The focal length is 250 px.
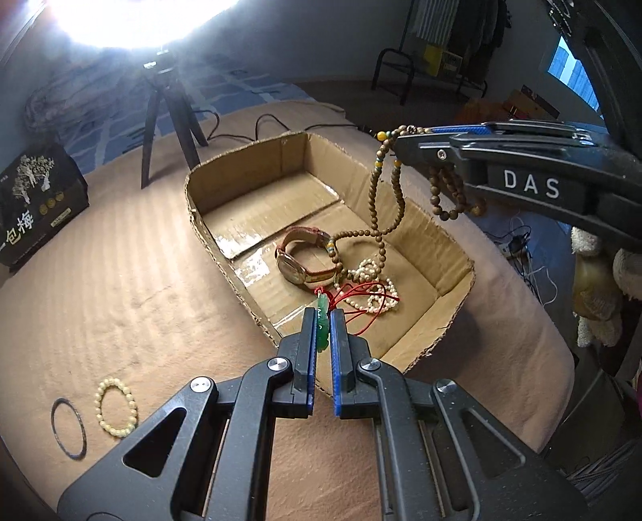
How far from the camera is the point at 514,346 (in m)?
0.215

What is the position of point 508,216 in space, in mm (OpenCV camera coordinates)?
(890, -174, 918)

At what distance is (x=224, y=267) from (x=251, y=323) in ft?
0.195

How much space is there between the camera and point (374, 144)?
0.418 meters

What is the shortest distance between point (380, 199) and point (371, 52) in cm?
201.8

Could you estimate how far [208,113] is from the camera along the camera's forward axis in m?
0.450

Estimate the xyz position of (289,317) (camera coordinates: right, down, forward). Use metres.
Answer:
(-0.028, 0.057, 0.210)

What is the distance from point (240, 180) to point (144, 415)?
0.272 meters

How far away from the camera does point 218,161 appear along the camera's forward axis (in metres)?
0.237

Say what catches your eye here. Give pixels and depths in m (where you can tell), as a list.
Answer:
- cardboard box (453, 244): 0.206 m
- pale bracelet (115, 406)
- dark ring (68, 427)
- watch (304, 261)
- bed (120, 280): 0.206 m
- brown bead necklace (374, 230)

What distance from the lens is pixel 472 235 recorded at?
31.5 cm

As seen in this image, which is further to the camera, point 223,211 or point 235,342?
point 223,211

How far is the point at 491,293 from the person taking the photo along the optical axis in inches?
10.11

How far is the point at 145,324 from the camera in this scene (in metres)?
0.187

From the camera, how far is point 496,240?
793 mm

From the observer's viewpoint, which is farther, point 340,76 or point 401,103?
point 340,76

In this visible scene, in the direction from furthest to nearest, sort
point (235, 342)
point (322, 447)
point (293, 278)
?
1. point (293, 278)
2. point (235, 342)
3. point (322, 447)

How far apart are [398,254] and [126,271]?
0.307 m
